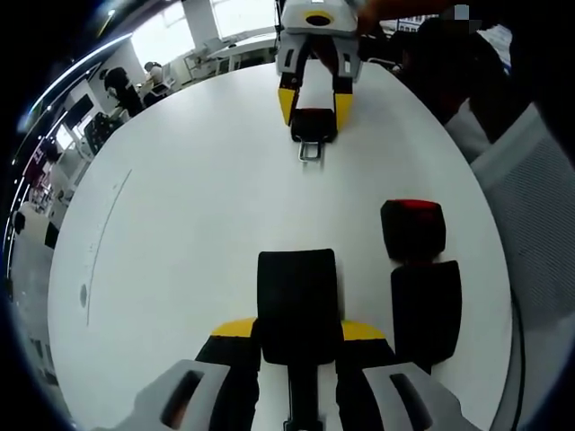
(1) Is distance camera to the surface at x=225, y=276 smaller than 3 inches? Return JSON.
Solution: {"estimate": false}
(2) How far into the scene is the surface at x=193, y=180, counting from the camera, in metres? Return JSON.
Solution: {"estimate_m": 0.201}
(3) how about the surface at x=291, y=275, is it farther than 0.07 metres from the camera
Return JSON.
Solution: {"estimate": true}
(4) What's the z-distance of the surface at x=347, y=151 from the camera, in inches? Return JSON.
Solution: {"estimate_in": 7.6}
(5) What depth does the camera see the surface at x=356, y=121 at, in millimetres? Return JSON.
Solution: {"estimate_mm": 218}
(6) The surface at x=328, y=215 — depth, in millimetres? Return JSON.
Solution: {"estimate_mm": 160}
